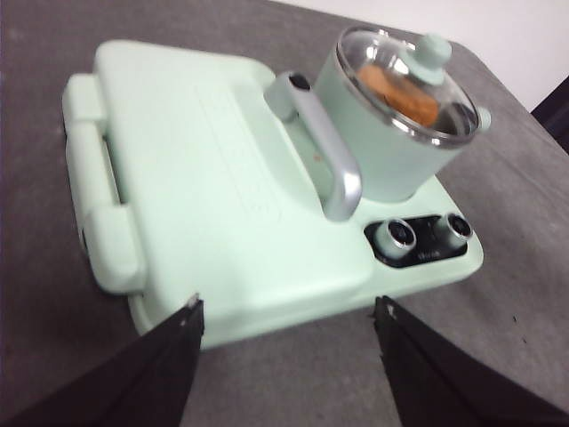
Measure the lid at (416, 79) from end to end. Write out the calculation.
Physical span: about 15.0 cm
Edge pixels: (351, 28), (476, 126)
Span in pixels = sqrt((476 - 351)^2 + (126 - 28)^2) = 159 px
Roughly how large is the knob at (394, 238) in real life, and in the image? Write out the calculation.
Physical span: about 3.3 cm
Edge pixels: (380, 224), (408, 252)
Span in pixels = sqrt((408 - 380)^2 + (252 - 224)^2) = 40 px
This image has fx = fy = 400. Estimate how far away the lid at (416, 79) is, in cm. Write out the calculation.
Depth = focal length * physical span / span in pixels = 400 * 15.0 / 159 = 37.7 cm
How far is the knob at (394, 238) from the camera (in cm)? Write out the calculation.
Depth = focal length * physical span / span in pixels = 400 * 3.3 / 40 = 33.0 cm
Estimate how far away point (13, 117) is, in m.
0.35
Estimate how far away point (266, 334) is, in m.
0.33
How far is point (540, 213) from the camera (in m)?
0.65
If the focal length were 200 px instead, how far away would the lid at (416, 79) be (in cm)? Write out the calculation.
Depth = focal length * physical span / span in pixels = 200 * 15.0 / 159 = 18.9 cm
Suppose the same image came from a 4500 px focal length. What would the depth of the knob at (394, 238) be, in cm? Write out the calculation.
Depth = focal length * physical span / span in pixels = 4500 * 3.3 / 40 = 371.2 cm
